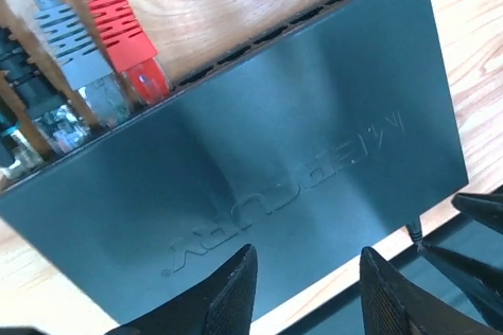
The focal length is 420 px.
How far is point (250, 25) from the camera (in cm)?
15.1
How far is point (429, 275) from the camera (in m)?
0.246
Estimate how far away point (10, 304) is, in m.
0.161
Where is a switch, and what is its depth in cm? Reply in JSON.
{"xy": [304, 155], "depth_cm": 15.4}
